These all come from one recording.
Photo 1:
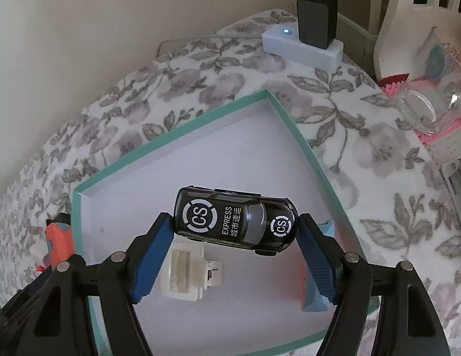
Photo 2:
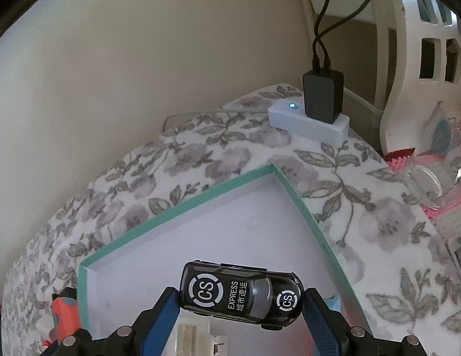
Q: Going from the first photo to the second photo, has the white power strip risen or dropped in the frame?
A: Dropped
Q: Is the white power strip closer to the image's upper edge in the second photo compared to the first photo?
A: No
